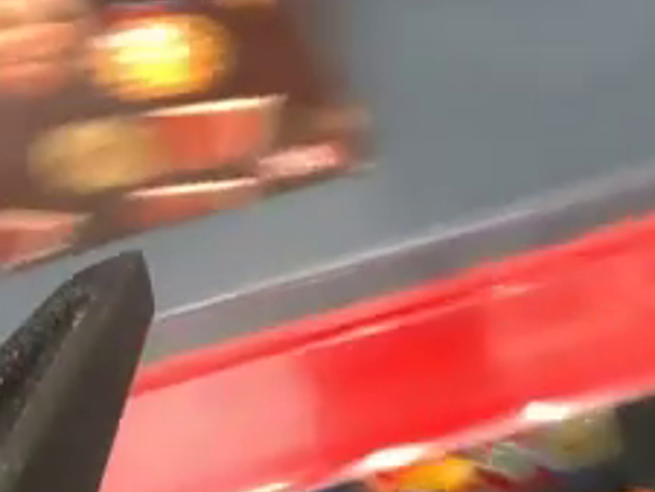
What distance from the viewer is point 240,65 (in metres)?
0.19

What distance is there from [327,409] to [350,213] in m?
0.04

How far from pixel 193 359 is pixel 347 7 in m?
0.10

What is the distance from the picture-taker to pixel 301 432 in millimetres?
204

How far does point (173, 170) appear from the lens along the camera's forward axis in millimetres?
208

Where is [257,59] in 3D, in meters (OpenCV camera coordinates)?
(-0.013, -0.035, 0.191)

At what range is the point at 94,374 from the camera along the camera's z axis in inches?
4.31

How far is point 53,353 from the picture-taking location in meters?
0.11

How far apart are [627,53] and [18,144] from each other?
13.3cm

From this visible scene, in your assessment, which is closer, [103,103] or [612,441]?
[103,103]

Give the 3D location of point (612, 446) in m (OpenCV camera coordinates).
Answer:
(0.164, 0.115, 0.524)

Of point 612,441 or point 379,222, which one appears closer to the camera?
point 379,222

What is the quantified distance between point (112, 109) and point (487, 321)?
0.09 meters

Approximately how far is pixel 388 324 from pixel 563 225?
0.140 ft

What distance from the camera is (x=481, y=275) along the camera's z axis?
0.20m

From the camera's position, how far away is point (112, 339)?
0.12 metres

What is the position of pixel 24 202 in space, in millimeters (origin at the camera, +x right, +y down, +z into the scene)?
(-61, -8, 205)

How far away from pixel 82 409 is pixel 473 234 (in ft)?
0.37

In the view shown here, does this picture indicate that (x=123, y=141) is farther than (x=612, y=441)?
No

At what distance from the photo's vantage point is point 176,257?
21.4 centimetres

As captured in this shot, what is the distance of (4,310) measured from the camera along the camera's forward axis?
21.7 centimetres
